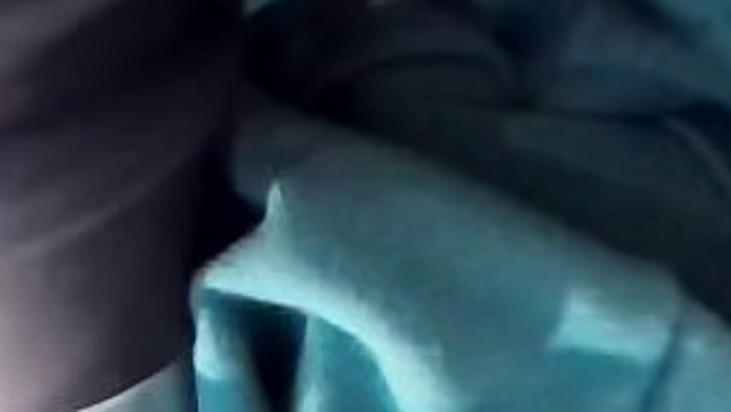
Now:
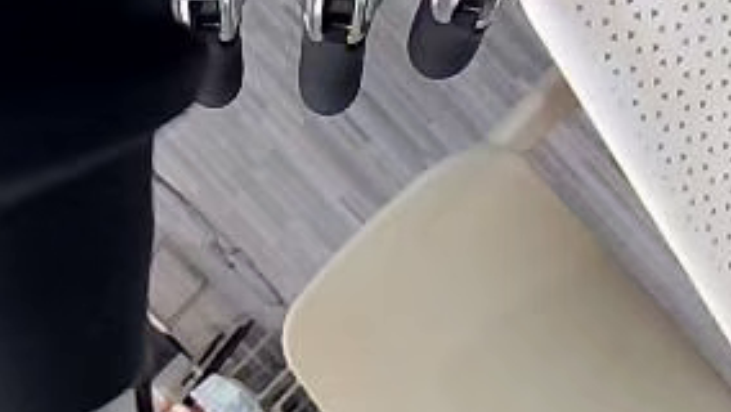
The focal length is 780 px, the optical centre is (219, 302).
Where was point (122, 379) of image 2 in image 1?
on the gripper
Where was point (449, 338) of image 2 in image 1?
out of view
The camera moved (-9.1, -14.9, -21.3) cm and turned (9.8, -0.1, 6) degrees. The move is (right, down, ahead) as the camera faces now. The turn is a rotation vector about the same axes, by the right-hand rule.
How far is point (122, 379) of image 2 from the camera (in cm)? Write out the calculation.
Same point in image 1: it moves with the camera, so can't triangulate
Estimated depth ≈ 6.7 cm
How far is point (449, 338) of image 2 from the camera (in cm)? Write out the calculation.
Same point in image 1: out of view, so can't triangulate
Estimated depth ≈ 49.6 cm
